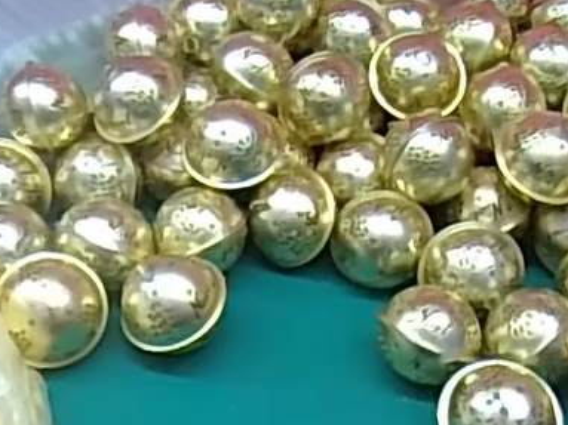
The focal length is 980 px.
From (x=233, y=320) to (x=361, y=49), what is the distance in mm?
229

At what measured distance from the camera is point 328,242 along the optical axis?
62.7cm

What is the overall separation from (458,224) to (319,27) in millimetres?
200

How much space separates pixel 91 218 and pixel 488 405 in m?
0.255

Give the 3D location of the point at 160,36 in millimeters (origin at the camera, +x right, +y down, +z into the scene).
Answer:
(-86, -123, 685)

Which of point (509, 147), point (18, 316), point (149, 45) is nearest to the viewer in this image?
point (18, 316)

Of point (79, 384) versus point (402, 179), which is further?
point (402, 179)

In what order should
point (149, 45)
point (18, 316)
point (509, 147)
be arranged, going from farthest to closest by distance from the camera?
1. point (149, 45)
2. point (509, 147)
3. point (18, 316)

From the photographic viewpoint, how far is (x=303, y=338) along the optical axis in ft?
1.937

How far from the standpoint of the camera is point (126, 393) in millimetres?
561

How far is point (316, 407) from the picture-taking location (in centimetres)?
55.6

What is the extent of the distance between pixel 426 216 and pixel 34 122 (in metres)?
0.259

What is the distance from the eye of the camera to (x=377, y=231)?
59.8cm

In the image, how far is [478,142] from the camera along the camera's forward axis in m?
0.666

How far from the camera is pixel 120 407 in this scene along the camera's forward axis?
554 millimetres

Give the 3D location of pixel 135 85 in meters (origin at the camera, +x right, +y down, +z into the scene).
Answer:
(-0.094, -0.081, 0.623)

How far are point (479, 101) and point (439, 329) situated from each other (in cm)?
19.1

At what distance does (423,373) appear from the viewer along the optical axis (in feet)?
1.779

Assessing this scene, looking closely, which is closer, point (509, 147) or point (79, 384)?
point (79, 384)

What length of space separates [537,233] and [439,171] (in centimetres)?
8.5

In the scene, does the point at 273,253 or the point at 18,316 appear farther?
the point at 273,253

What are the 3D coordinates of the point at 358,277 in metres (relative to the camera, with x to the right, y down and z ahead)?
(0.047, 0.041, 0.615)

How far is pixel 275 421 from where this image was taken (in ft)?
1.809
